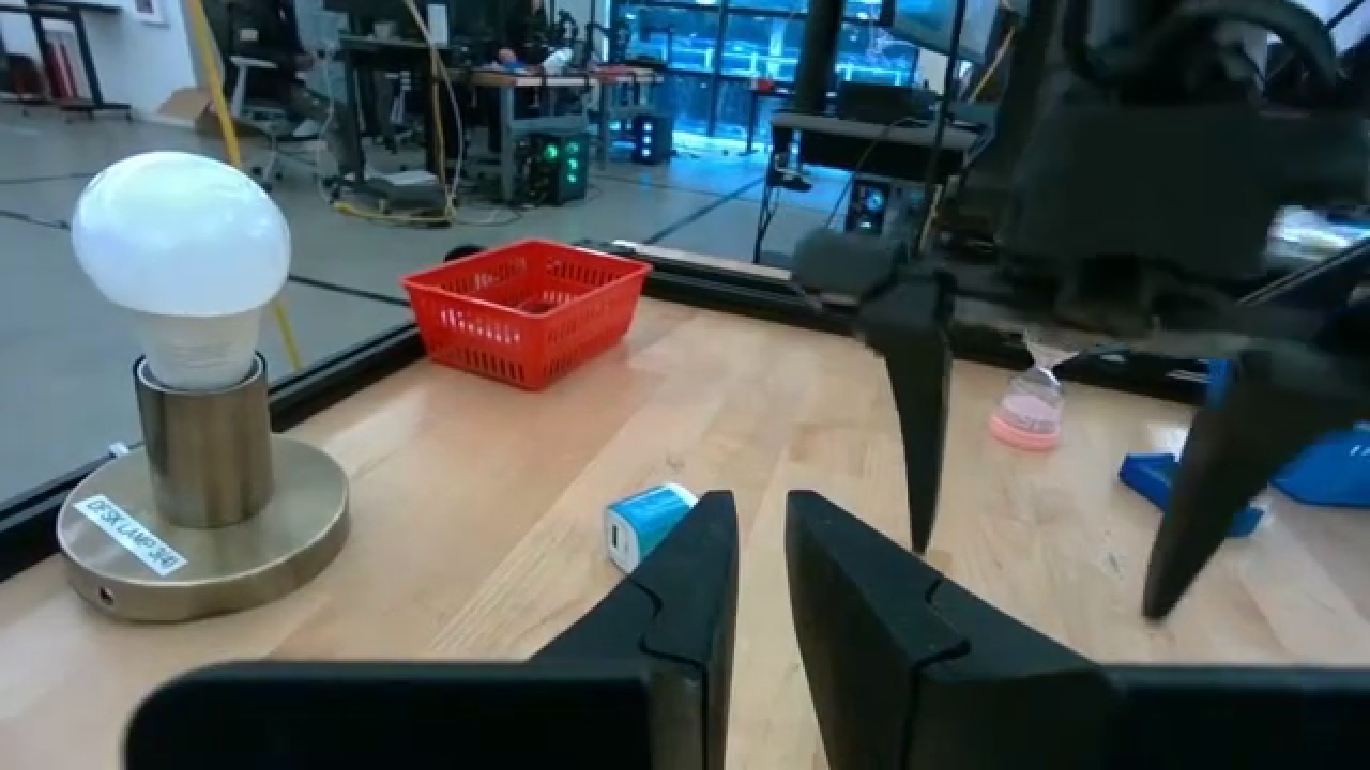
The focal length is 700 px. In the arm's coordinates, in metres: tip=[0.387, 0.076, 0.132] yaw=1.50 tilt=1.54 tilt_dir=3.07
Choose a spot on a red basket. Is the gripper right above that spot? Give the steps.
Red basket: pixel (482, 317)
Spot straight below the gripper: below the picture
Gap right in the picture ≈ -0.132 m
Gap up in the picture ≈ 0.315 m
Picture right, in the arm's axes = (cos(yaw), sin(yaw)) = (cos(1.50), sin(1.50)) = (0.071, 0.997)
Picture up, in the arm's axes = (-sin(yaw), cos(yaw)) = (-0.997, 0.071)
Move = gap right · picture right + gap up · picture up = -0.132 · (0.071, 0.997) + 0.315 · (-0.997, 0.071) = (-0.323, -0.109) m
Target = tip + move = (0.387, 0.076) + (-0.323, -0.109) = (0.064, -0.033) m
Distance to move = √((-0.323)² + (-0.109)²) = 0.341 m
Lined up (within 0.02 m)? 0.341 ≥ 0.02, so no
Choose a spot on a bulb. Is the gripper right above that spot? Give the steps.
Bulb: pixel (178, 225)
Spot straight below the gripper: below the picture
Gap right in the picture ≈ -0.167 m
Gap up in the picture ≈ 0.116 m
Picture right, in the arm's axes = (cos(yaw), sin(yaw)) = (cos(1.50), sin(1.50)) = (0.071, 0.997)
Picture up, in the arm's axes = (-sin(yaw), cos(yaw)) = (-0.997, 0.071)
Move = gap right · picture right + gap up · picture up = -0.167 · (0.071, 0.997) + 0.116 · (-0.997, 0.071) = (-0.128, -0.158) m
Target = tip + move = (0.387, 0.076) + (-0.128, -0.158) = (0.259, -0.082) m
Distance to move = √((-0.128)² + (-0.158)²) = 0.203 m
Lined up (within 0.02 m)? 0.203 ≥ 0.02, so no
